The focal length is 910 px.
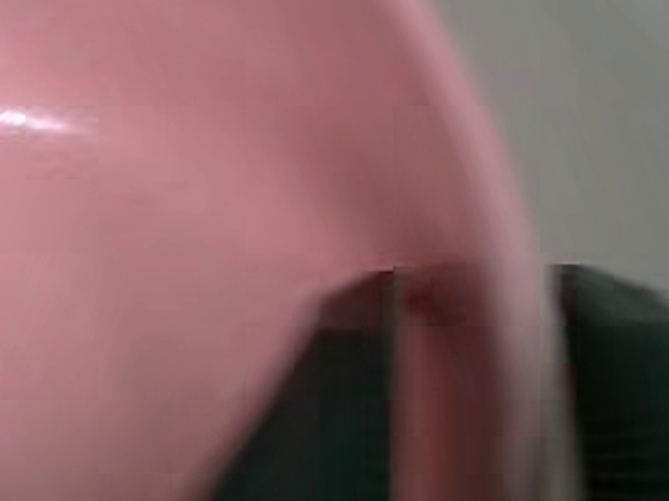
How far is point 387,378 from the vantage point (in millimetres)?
73

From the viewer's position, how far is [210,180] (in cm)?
11.6

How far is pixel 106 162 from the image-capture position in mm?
121

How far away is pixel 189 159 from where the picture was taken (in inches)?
4.60

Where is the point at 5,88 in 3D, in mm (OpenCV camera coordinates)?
(-44, -22, 123)

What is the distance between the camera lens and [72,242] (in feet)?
0.40

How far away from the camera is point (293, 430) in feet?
0.23

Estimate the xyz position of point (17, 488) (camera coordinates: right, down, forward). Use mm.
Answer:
(-39, 29, 115)

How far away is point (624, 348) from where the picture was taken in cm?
7.6

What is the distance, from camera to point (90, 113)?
0.396ft

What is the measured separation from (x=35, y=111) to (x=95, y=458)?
4.6cm

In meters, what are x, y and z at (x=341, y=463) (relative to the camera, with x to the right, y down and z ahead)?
(0.001, 0.016, 0.067)

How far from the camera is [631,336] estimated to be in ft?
0.25
